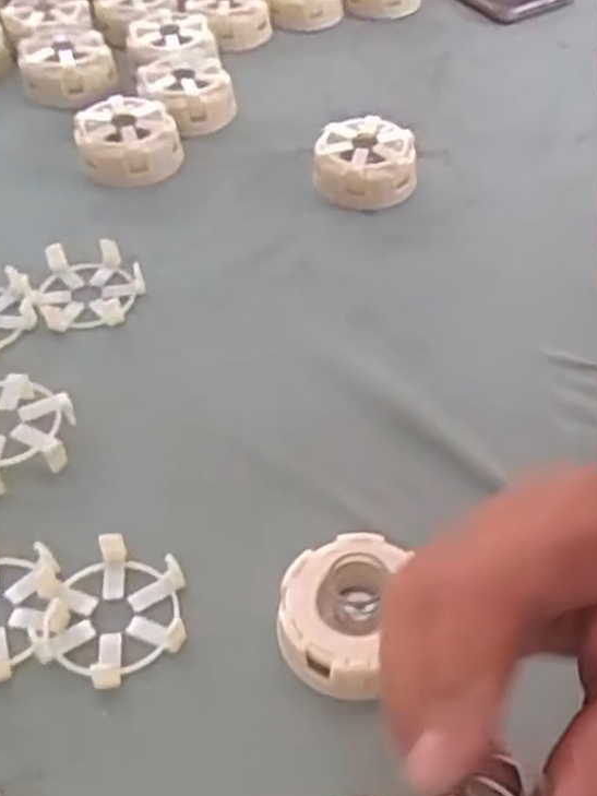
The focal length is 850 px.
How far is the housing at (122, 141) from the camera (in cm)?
52.8
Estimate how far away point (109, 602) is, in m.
0.324
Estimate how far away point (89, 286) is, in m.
0.444
